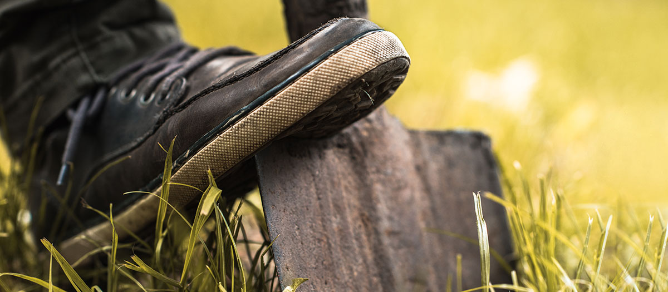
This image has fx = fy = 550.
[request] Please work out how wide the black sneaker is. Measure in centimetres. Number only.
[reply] 10.9
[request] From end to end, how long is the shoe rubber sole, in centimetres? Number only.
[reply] 26.5
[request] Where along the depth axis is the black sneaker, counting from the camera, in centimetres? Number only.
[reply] 38.3
